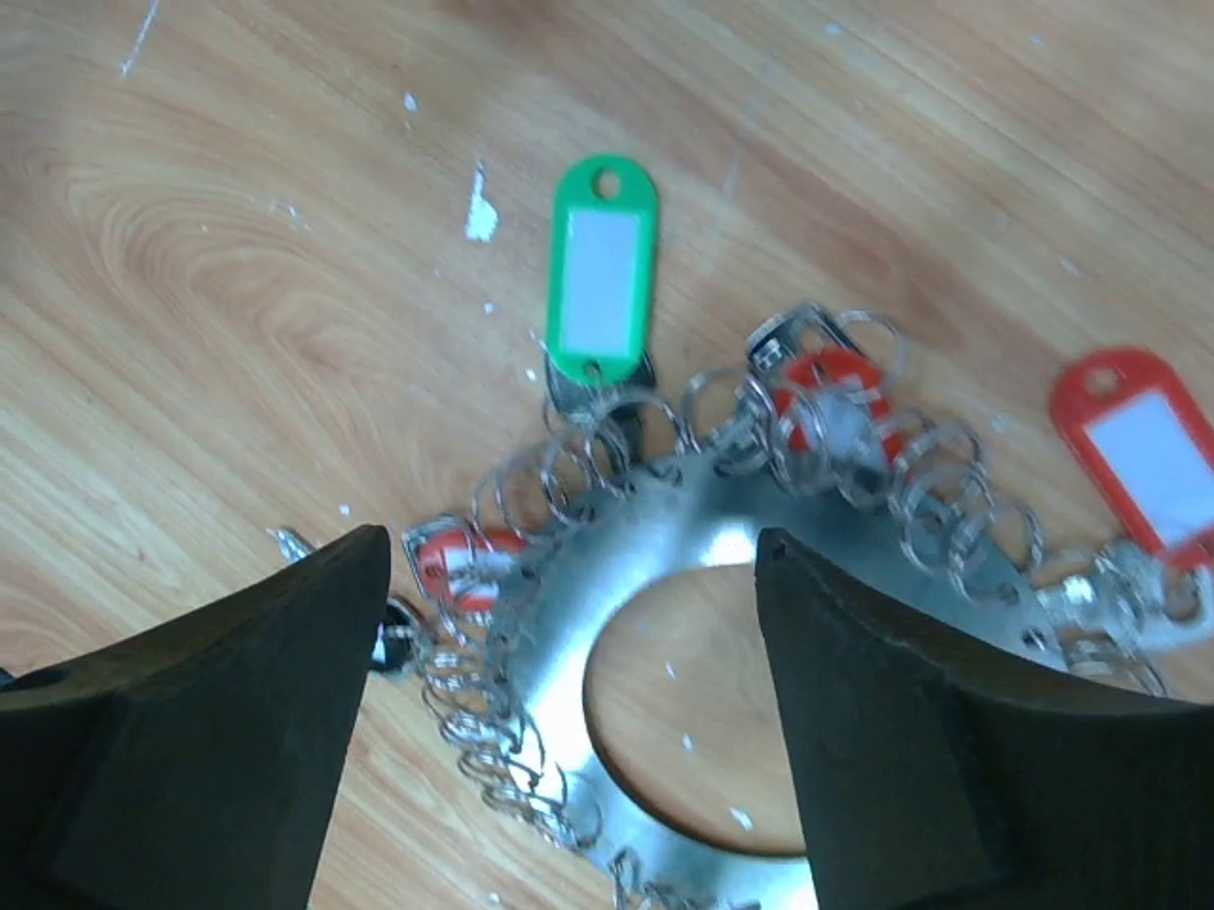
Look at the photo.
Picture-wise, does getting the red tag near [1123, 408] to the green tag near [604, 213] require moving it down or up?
up
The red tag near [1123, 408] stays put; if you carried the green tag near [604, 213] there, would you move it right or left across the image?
right
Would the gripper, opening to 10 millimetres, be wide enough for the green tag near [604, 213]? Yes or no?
no
